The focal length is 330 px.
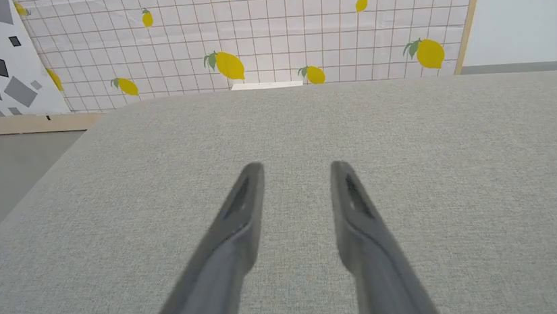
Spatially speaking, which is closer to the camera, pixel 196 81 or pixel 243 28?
pixel 243 28

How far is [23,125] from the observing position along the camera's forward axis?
46.13 inches

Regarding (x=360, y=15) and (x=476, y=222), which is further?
(x=360, y=15)

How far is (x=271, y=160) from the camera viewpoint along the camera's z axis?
0.34 m

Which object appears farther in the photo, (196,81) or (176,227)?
(196,81)

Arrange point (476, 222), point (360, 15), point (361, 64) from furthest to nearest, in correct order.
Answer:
1. point (361, 64)
2. point (360, 15)
3. point (476, 222)

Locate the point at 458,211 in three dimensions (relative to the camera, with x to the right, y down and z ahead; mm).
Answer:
(145, 44, 263)

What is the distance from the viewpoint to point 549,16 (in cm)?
102.7

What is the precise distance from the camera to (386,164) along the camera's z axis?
314 millimetres

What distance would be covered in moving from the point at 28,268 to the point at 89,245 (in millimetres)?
52

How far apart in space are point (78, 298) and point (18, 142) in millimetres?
1219

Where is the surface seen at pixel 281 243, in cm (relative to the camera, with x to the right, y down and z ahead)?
(0.3, 6.7, 26.0)

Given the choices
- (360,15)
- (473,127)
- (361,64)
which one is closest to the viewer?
(473,127)

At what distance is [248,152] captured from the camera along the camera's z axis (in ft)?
1.16

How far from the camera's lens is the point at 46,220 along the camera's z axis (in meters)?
0.32

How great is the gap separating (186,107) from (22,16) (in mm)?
825

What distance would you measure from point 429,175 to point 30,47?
1174 millimetres

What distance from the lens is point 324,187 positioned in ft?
0.98

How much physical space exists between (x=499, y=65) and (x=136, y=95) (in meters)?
1.26

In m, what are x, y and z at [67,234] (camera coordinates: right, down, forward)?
(-0.193, 0.071, 0.301)

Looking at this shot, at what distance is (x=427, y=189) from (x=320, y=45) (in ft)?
2.45

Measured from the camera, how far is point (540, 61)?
111.9 cm

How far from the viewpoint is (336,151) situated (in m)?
0.34
